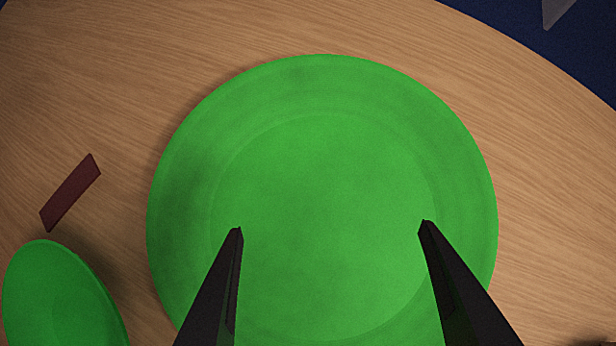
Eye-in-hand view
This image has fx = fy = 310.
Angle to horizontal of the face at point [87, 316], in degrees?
around 0 deg

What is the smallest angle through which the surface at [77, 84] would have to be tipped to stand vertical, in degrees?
around 90 deg

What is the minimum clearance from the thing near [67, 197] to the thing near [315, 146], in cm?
around 6.8 cm

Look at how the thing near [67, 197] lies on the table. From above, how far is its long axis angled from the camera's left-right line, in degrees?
around 41 deg

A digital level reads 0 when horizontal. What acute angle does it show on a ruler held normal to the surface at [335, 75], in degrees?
around 70 deg

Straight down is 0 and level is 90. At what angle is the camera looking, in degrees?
around 12 deg

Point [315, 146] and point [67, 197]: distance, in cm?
around 22.1 cm

